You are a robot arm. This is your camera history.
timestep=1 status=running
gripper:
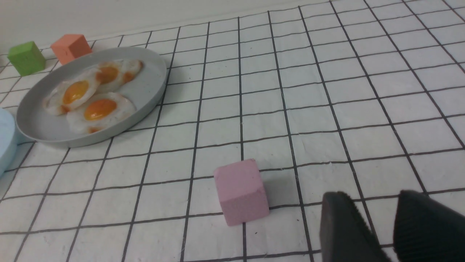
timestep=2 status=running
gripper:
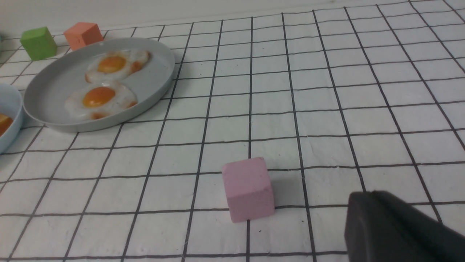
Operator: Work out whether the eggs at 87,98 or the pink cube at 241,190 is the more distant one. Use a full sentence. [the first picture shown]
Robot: Given the eggs at 87,98 and the pink cube at 241,190, the farther one from the lens is the eggs.
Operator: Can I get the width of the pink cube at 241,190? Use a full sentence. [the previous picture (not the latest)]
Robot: The physical width of the pink cube at 241,190 comes out to 1.4 in.
